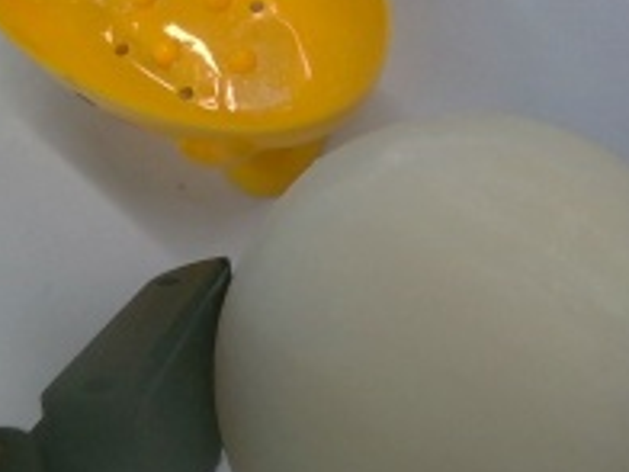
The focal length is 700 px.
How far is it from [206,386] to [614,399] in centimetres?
4.8

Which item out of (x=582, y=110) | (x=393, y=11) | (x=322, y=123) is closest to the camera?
(x=322, y=123)

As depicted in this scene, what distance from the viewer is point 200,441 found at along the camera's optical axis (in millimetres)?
84

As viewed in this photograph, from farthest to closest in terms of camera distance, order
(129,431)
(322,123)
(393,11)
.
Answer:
(393,11)
(322,123)
(129,431)

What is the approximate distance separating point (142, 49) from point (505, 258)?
138 millimetres

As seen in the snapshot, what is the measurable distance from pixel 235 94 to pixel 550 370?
0.409 ft

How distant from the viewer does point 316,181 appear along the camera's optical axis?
0.265ft

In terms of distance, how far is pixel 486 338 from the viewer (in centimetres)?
7.1

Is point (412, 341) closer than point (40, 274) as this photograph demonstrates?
Yes

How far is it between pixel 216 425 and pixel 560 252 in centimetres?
4.8

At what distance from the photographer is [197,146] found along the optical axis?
16.3cm

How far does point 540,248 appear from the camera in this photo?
7.2 centimetres

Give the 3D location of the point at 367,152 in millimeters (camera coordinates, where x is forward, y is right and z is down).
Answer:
(80, 6, -9)

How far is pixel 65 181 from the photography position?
8.55 inches

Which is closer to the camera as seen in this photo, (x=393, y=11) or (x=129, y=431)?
(x=129, y=431)

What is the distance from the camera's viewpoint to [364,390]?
0.073 meters

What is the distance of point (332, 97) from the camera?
15.7 cm

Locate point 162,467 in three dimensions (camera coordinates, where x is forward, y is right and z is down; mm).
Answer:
(72, -15, 23)

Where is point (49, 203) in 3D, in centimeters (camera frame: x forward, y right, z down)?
(21.6, -7.6, -0.9)

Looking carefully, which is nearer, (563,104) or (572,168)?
(572,168)

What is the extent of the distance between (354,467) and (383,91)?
0.151 metres

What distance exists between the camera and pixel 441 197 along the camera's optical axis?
2.94 inches

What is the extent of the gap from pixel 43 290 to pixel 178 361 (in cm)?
14.4
